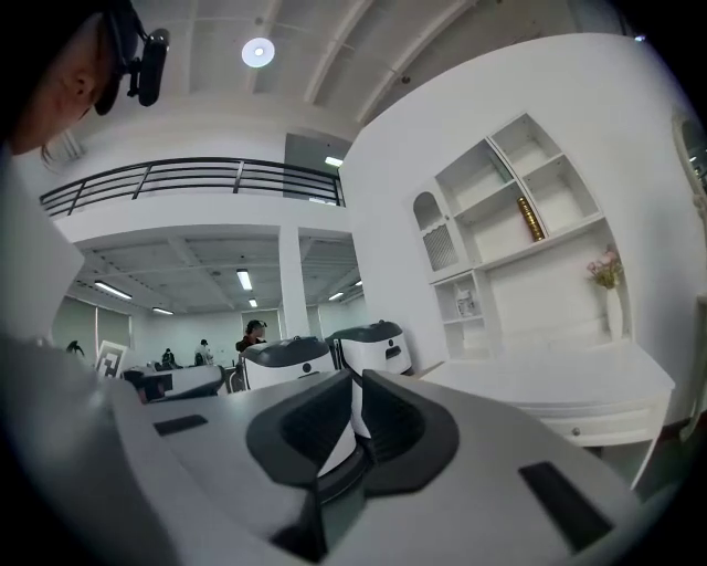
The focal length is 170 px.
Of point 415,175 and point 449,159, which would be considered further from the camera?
point 415,175

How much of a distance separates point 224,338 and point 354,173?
21.219 feet

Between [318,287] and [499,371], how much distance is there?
18.559ft

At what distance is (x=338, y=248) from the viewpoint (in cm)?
328.6

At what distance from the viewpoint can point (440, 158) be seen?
106.8 cm

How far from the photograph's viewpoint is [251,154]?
6.992ft

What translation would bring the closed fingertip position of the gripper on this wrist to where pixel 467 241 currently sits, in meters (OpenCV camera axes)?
(0.664, -0.319, 0.755)

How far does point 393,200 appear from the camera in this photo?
1563mm

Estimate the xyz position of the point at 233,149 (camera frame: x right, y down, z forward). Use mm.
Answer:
(-2081, -2320, 1967)

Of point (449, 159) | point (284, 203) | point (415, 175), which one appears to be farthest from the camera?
point (284, 203)

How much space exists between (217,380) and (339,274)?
4882 millimetres

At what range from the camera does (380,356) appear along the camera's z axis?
45.00 inches

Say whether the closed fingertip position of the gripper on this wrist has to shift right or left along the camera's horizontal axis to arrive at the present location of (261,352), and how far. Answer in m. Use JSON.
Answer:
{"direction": "left", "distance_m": 0.524}

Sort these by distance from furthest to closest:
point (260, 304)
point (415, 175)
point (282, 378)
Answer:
point (260, 304) > point (415, 175) > point (282, 378)

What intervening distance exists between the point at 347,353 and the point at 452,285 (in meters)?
0.923

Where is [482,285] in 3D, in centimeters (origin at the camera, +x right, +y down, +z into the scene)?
(70.3, -0.5, 80.5)

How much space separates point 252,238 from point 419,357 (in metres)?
2.757

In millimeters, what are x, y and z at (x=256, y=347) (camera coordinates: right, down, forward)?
(-598, 367, 884)

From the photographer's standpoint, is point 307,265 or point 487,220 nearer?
point 487,220

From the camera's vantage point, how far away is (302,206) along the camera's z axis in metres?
2.068

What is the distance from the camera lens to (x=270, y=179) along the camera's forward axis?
2.124 m

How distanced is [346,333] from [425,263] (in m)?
0.793

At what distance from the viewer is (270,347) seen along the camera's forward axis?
85.1 centimetres

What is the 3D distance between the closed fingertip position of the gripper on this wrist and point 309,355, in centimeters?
92.3

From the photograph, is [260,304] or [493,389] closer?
[493,389]

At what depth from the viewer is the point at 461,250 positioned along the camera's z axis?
826mm

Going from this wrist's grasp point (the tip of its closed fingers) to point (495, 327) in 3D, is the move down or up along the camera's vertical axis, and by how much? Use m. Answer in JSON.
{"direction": "down", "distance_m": 0.184}
